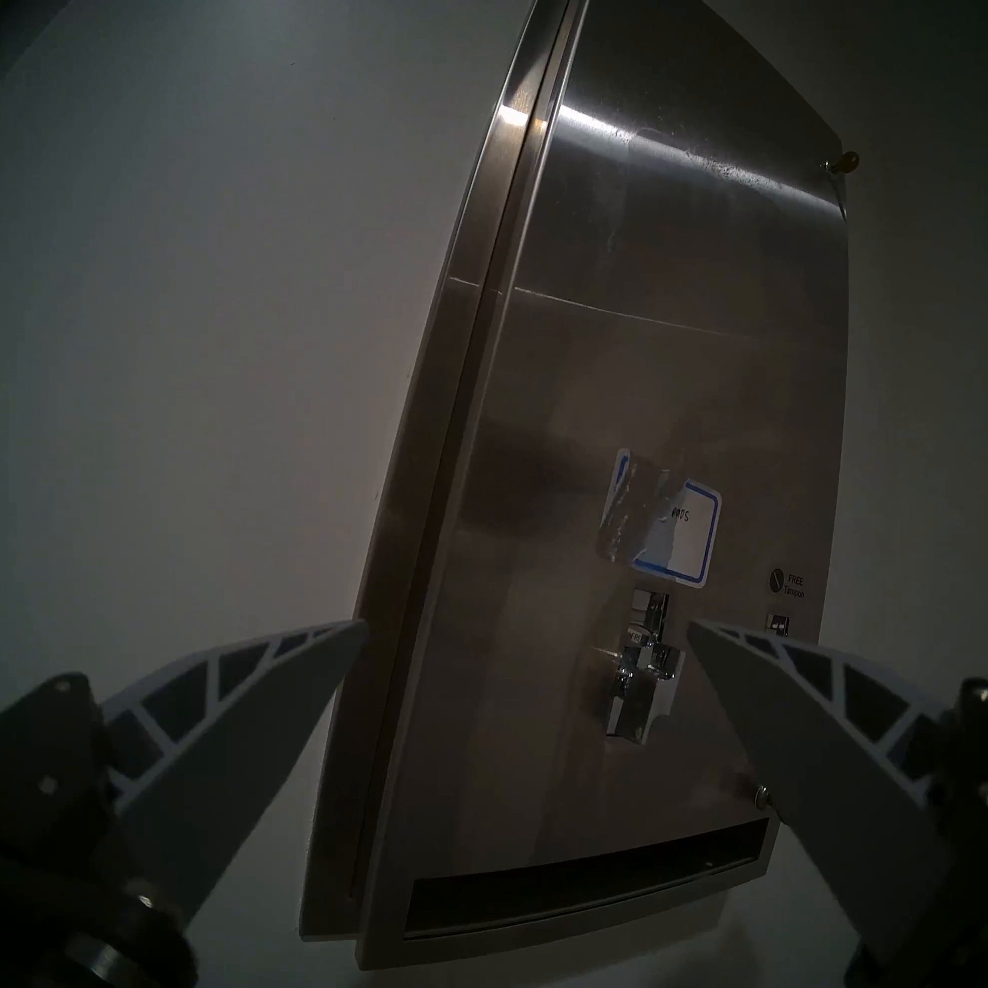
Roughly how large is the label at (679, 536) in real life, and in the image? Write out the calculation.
Real size ≈ 5.9 cm
Opposite edges: (666, 578), (697, 481)
Apparent size = √((697 - 666)² + (578 - 481)²) = 102 px
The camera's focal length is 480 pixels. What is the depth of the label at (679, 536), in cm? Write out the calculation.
Distance from the camera = focal length × real size / apparent size = 480 × 5.9 / 102 = 27.8 cm
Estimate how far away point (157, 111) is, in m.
0.183
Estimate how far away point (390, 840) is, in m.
0.188
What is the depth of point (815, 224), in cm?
35.9
